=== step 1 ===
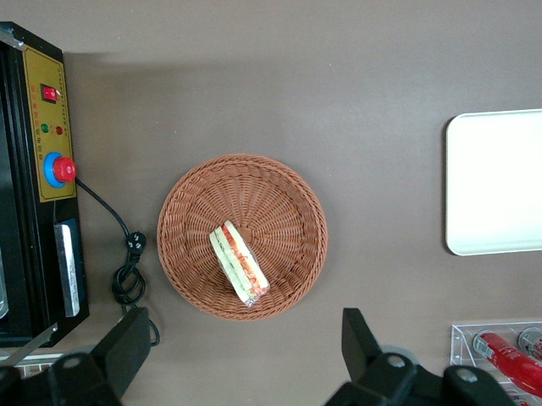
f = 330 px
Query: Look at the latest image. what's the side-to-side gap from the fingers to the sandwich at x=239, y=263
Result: left 0.039m
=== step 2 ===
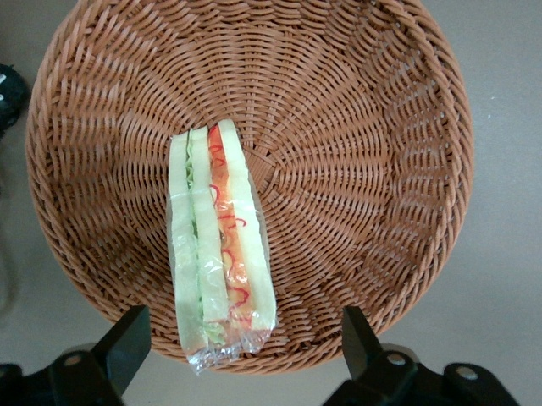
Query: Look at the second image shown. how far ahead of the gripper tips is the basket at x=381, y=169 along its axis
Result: 0.099m
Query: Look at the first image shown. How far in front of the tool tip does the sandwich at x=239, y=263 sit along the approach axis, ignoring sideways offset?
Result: 0.354m
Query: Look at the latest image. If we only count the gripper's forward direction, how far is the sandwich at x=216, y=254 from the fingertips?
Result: 0.013m
